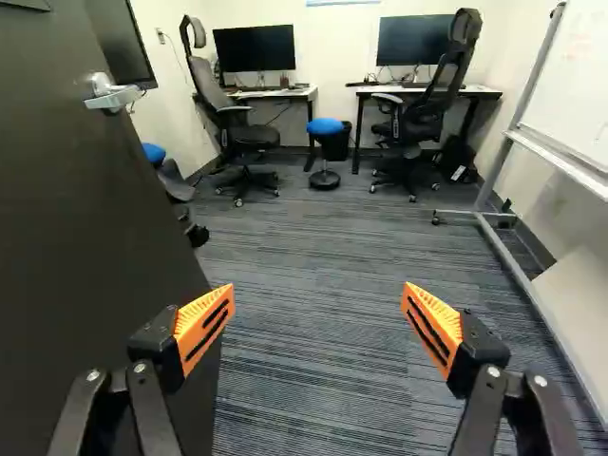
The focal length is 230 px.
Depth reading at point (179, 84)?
~83.6 inches
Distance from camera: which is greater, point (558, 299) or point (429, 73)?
point (429, 73)
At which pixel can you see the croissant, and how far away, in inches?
The camera can't see the croissant from here.
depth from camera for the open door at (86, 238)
~15.9 inches
